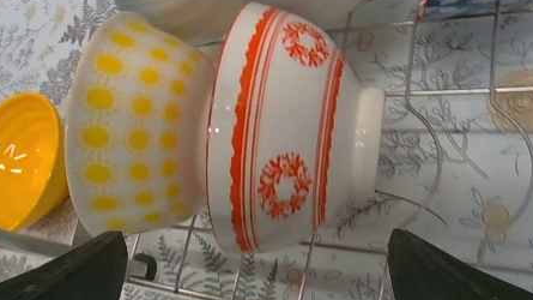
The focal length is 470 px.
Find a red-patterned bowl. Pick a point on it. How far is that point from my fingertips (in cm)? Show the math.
Where the fingertips would meet: at (255, 242), depth ≈ 14.9 cm
Red-patterned bowl: at (284, 129), depth ≈ 16.7 cm
Ahead = object depth - fingertip depth = 16.7 - 14.9 = 1.8 cm
Right of the fingertips ≈ 1.0 cm
Down from the fingertips ≈ -3.8 cm
Total distance = √(ahead² + right² + down²) = √(1.8² + 1.0² + (-3.8)²) = 4.3 cm
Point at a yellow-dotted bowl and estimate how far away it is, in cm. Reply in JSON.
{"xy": [134, 129], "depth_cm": 19.9}
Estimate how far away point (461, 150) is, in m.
0.26
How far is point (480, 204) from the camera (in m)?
0.25
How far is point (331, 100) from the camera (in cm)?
17.7
